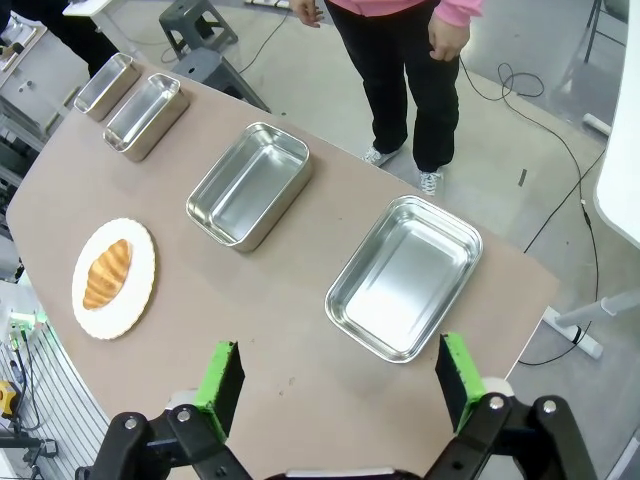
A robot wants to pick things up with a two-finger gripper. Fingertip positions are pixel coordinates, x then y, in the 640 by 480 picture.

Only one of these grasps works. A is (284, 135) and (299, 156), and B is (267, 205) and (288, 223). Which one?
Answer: B

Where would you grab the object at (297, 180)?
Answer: [[282, 158], [300, 133]]

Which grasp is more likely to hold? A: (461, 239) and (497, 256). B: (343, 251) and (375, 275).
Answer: B

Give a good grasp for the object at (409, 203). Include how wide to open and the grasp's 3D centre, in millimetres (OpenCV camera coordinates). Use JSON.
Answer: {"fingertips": [[346, 246], [384, 264]], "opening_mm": 54, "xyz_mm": [57, 10, 455]}

